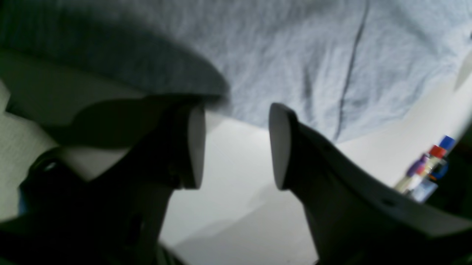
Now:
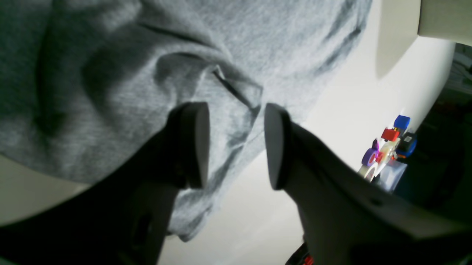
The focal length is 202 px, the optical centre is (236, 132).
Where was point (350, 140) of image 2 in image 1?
[413, 147]
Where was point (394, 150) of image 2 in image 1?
[432, 168]
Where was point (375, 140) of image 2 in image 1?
[423, 156]
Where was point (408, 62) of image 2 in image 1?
out of view
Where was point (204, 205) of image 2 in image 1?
hidden
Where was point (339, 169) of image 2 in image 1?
on the gripper
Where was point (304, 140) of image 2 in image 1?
on the gripper
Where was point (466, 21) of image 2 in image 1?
out of view
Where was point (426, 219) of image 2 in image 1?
on the gripper
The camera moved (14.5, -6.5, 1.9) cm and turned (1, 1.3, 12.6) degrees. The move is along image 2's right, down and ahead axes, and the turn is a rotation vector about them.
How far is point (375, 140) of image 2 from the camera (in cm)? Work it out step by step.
Match in image 1: (423, 156)
Lens distortion: small
Corrected for the turn = (423, 156) rotated by (-1, -1.3, -12.6) degrees = (416, 119)
Shift in x = 416 − 375 = 41 px
Pixels from centre = 416 − 236 = 180 px
Depth = (focal length × move right − pixels from centre × move ahead) ÷ shift = (202 × 14.5 − 180 × 1.9) ÷ 41 = (2929 − 342) ÷ 41 = 2587 ÷ 41 = 63.1 cm
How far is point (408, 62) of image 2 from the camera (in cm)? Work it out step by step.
Match in image 1: out of view, so can't triangulate
Depth ≈ 57.1 cm
